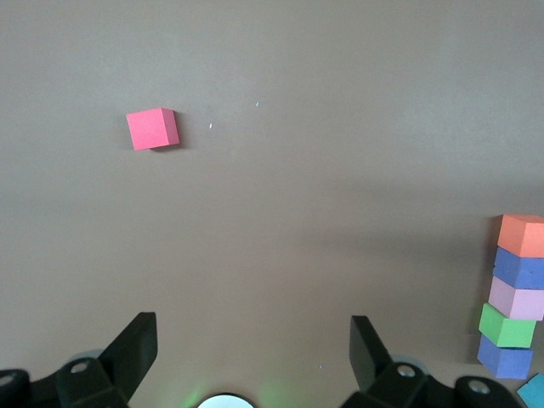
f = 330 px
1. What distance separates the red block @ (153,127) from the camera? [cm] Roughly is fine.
53
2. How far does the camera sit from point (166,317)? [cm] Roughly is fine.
67
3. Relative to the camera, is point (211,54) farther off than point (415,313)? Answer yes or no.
no
